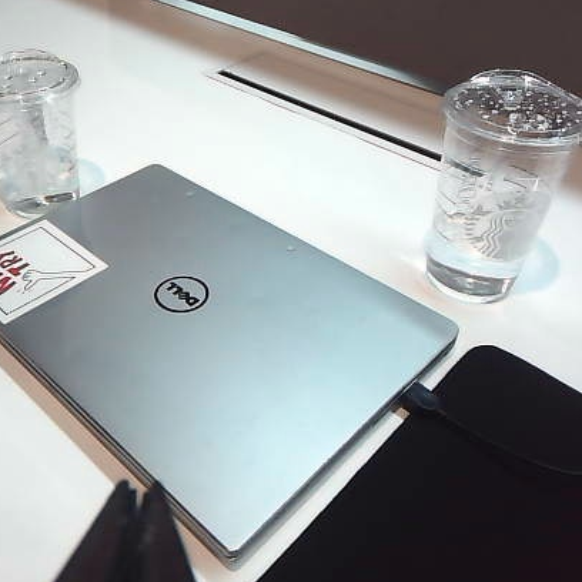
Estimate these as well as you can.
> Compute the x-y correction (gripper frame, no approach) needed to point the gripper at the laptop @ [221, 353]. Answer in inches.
0.6 right; 7.7 down
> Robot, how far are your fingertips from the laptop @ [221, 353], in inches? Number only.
13.2
